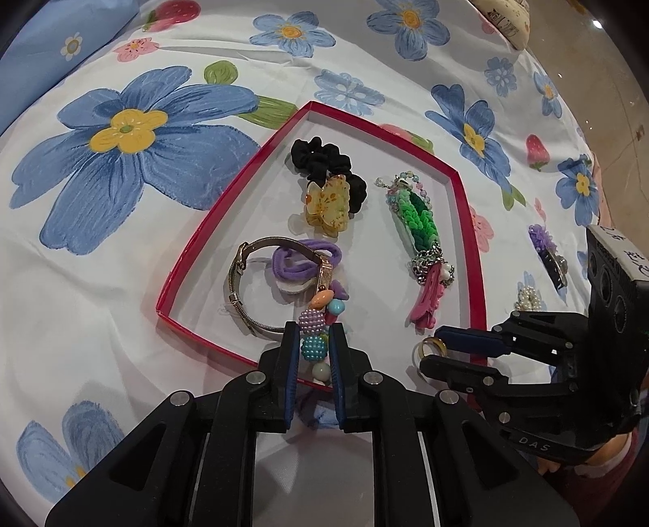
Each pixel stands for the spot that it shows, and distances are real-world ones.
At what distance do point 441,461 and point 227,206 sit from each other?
173 mm

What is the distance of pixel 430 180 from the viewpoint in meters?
0.284

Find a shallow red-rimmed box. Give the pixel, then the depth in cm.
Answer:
[211,227], 14.6 cm

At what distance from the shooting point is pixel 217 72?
241 millimetres

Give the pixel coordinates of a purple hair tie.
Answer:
(300,264)

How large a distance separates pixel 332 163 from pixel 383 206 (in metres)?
0.063

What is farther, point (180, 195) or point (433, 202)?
point (433, 202)

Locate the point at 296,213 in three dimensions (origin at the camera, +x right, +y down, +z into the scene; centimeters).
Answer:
(-1.2, -4.1, 19.0)

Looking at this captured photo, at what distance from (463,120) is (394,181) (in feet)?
1.193

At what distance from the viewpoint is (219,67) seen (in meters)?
0.246

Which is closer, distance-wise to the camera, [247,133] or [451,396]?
[451,396]

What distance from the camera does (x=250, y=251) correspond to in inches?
5.83

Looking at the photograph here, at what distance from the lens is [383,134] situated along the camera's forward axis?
270 millimetres

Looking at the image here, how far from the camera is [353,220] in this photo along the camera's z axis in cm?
20.7

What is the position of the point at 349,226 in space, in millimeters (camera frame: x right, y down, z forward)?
(29, -33, 202)

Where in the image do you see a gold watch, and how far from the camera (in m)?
[235,279], 0.139 m

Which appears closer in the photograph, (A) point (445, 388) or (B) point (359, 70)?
(A) point (445, 388)

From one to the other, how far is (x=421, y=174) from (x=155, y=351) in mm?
327

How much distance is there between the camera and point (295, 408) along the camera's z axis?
0.382ft

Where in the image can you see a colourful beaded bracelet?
(313, 350)

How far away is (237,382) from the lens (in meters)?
0.076

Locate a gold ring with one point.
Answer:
(426, 350)
